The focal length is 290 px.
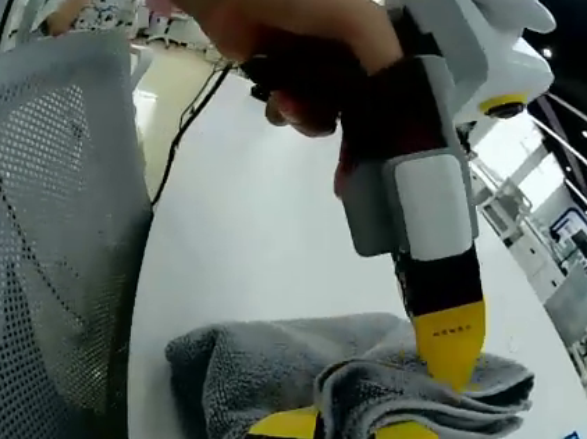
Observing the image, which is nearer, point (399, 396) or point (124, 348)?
point (399, 396)

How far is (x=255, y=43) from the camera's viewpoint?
0.114 m

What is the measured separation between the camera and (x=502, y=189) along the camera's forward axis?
224.7 cm

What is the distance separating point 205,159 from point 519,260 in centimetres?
263.1

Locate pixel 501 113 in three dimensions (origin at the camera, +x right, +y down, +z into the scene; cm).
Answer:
(9.3, -5.5, 10.7)

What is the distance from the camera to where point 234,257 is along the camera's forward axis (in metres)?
0.253

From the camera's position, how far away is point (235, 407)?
10.9 centimetres

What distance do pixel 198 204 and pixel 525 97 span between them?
0.899 feet

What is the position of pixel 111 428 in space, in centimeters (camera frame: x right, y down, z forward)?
(-11.1, 10.9, 11.2)

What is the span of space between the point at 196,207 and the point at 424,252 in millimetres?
239

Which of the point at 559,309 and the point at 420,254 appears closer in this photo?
the point at 420,254

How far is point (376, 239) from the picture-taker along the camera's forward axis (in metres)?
0.101

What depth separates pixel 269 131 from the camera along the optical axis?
510mm

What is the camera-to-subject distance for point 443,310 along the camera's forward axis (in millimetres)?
90

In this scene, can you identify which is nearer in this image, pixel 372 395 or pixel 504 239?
pixel 372 395

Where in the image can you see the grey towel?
[299, 368]

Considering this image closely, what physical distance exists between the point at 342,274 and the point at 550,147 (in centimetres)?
581.5

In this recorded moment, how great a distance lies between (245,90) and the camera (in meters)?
0.639
